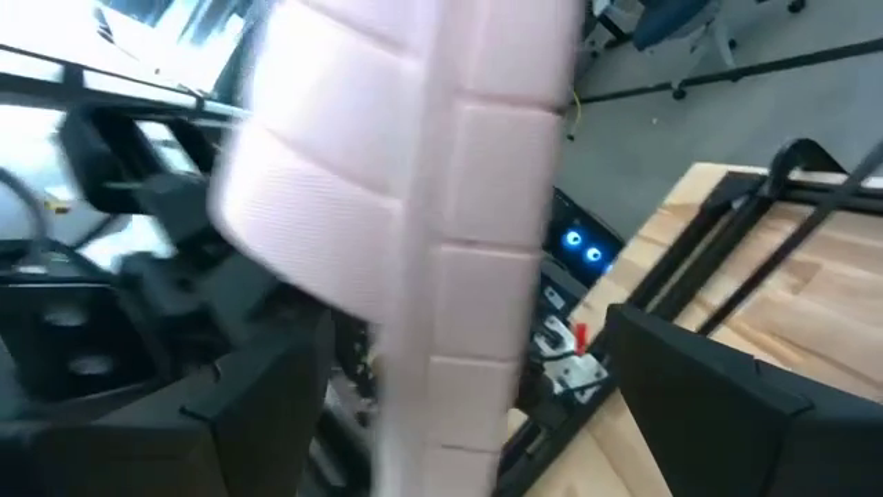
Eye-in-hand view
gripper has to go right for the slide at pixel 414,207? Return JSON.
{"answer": false}
